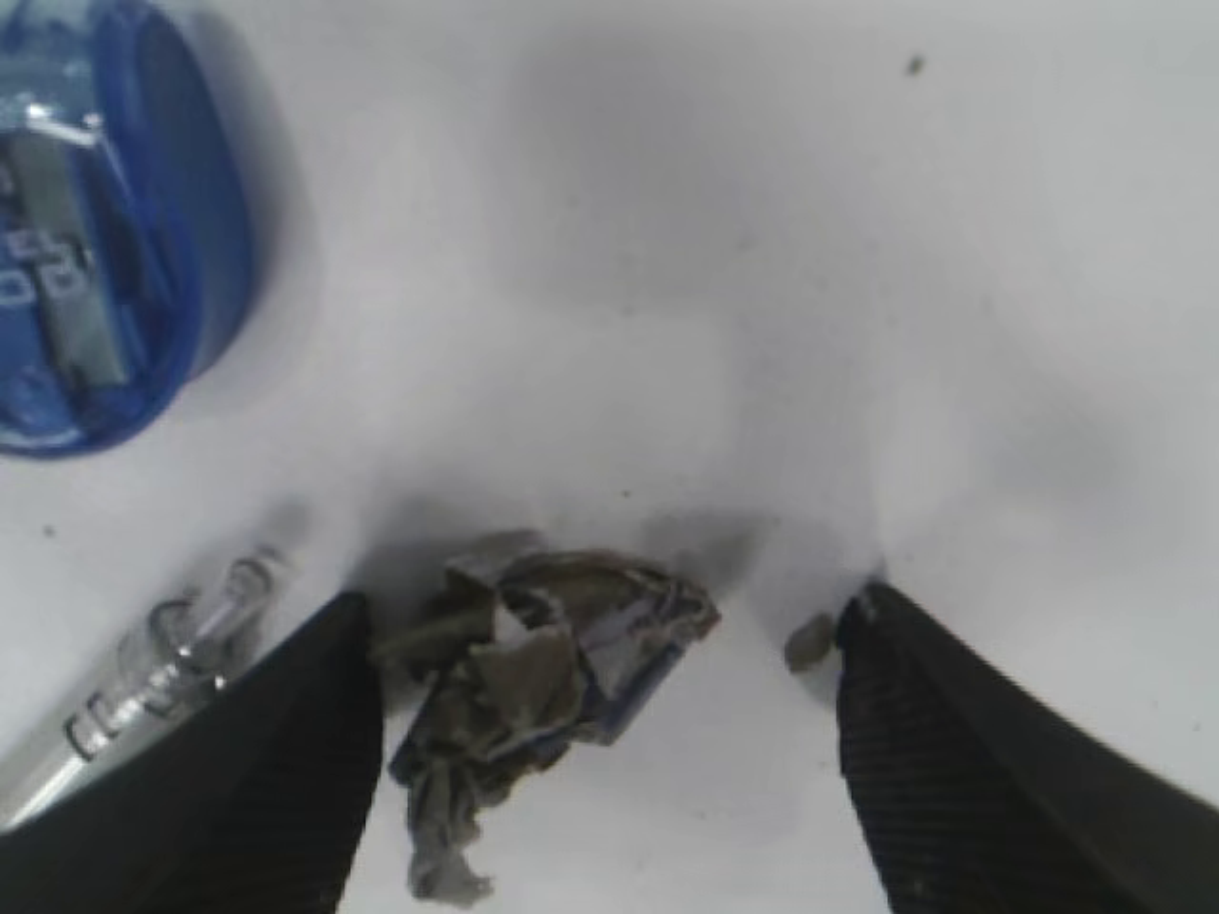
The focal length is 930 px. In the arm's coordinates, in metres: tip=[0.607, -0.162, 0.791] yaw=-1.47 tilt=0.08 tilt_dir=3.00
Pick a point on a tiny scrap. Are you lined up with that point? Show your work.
Tiny scrap: pixel (806, 642)
Going straight down, the gripper lands at: (604, 617)
Error right in the image ≈ 0.026 m
Error up in the image ≈ -0.003 m
Image right, in the arm's axes = (cos(yaw), sin(yaw)) = (cos(-1.47), sin(-1.47)) = (0.101, -0.995)
Image up, in the arm's axes = (-sin(yaw), cos(yaw)) = (0.995, 0.101)
Move = error right × image right + error up × image up = 0.026 × (0.101, -0.995) + (-0.003) × (0.995, 0.101) = (0.000, -0.026) m
New position = tip + move = (0.607, -0.162) + (0.000, -0.026) = (0.607, -0.188) m
Length of the move = √(0.000² + (-0.026)²) = 0.026 m
Lined up (within 0.02 m)? 0.026 ≥ 0.02, so no
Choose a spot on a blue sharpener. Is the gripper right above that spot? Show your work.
Blue sharpener: pixel (96, 229)
Going straight down, the gripper lands at: (604, 617)
Error right in the image ≈ -0.044 m
Error up in the image ≈ 0.057 m
Image right, in the arm's axes = (cos(yaw), sin(yaw)) = (cos(-1.47), sin(-1.47)) = (0.101, -0.995)
Image up, in the arm's axes = (-sin(yaw), cos(yaw)) = (0.995, 0.101)
Move = error right × image right + error up × image up = -0.044 × (0.101, -0.995) + 0.057 × (0.995, 0.101) = (0.052, 0.050) m
New position = tip + move = (0.607, -0.162) + (0.052, 0.050) = (0.659, -0.112) m
Length of the move = √(0.052² + 0.050²) = 0.072 m
Lined up (within 0.02 m)? 0.072 ≥ 0.02, so no
